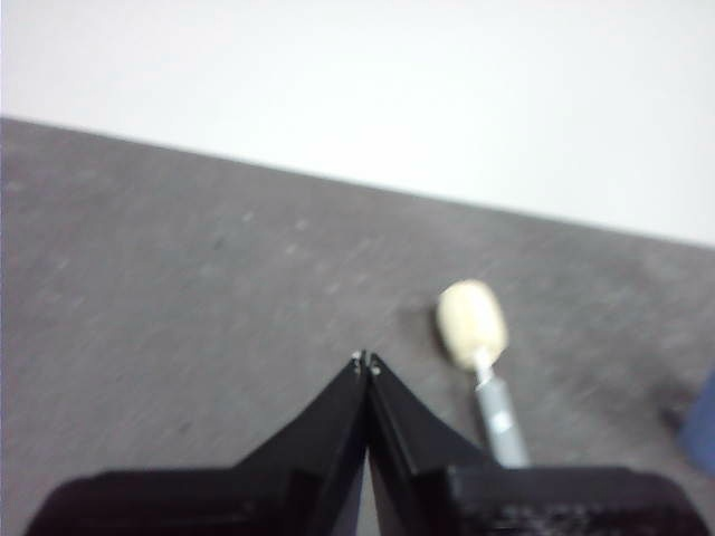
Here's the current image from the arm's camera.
Query: Does the cup brush at <475, 335> lie on the left-hand or right-hand side of the gripper?
Result: The cup brush at <475, 335>? right.
Query: Along the direction of approach, how far does the cup brush at <475, 335> lie ahead of the tips? [mm]
Result: 271 millimeters along the approach axis.
